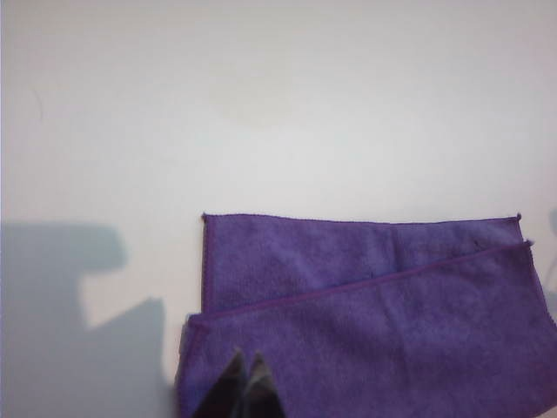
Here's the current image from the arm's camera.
How far into the scene is the spot at pixel <483, 44>, counting from the camera in cm? Answer in a sentence. Answer: The camera is 42.4 centimetres from the spot at pixel <483, 44>.
How far into the scene is the spot at pixel <458, 87>, counting from the camera in cm? Answer in a sentence. Answer: The camera is 38.8 centimetres from the spot at pixel <458, 87>.
How far into the scene is the spot at pixel <531, 332>, counting from the camera in cm? Answer in a sentence. Answer: The camera is 32.1 centimetres from the spot at pixel <531, 332>.
How far into the scene is the spot at pixel <16, 185>, counting from the camera in cm? Answer in a sentence. Answer: The camera is 21.8 centimetres from the spot at pixel <16, 185>.
